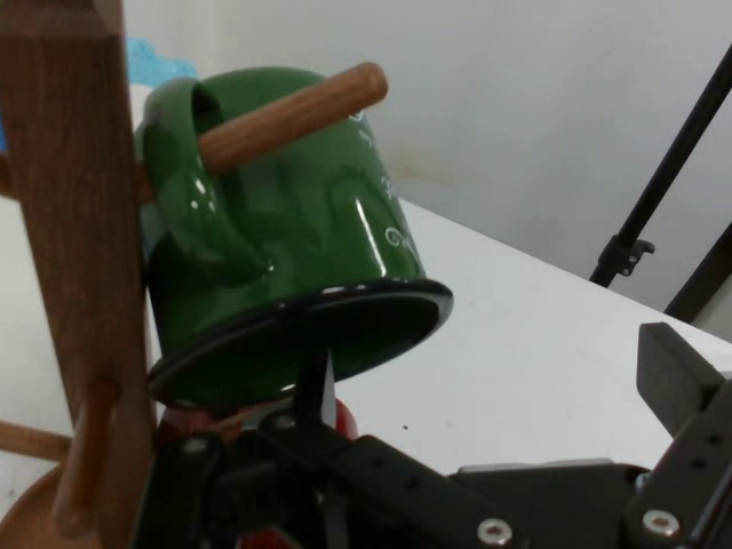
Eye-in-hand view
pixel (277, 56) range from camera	104.6 cm
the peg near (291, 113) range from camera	14.8 cm
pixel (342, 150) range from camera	19.3 cm
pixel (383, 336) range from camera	22.2 cm
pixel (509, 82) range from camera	94.0 cm
